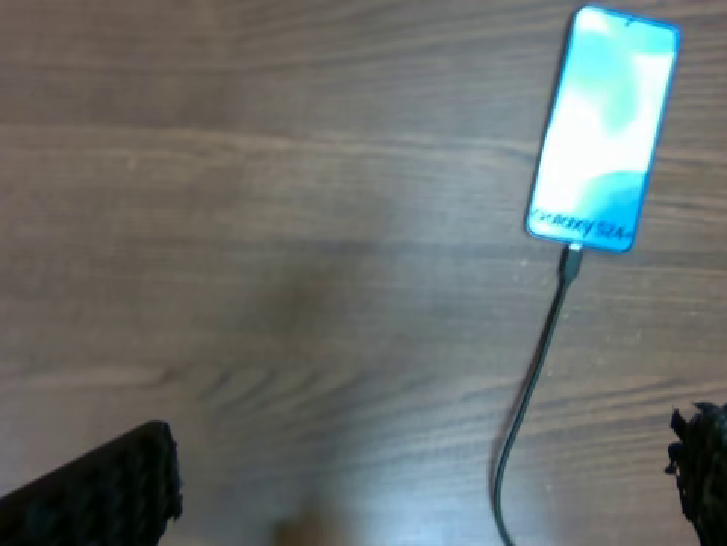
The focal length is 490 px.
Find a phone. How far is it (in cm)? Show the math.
Pixel: (623, 46)
Endpoints: (550, 117), (655, 142)
Apparent size = √((655 − 550)² + (142 − 117)²) = 108 px
True size ≈ 7.4 cm
Distance from the camera = focal length × true size ÷ apparent size = 490 × 7.4 ÷ 108 = 33.6 cm
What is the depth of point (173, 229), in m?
0.331
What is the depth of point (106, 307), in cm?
33.3
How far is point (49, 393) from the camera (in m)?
0.335
